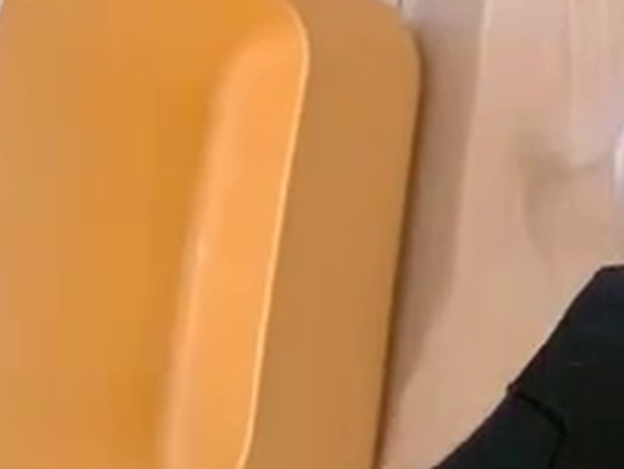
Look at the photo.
* **depth at the spot at [202, 312]:** 52.8 cm
* **sensor-to-spot at [150, 461] distance:** 52.2 cm
* **depth reading for the spot at [339, 89]:** 38.9 cm
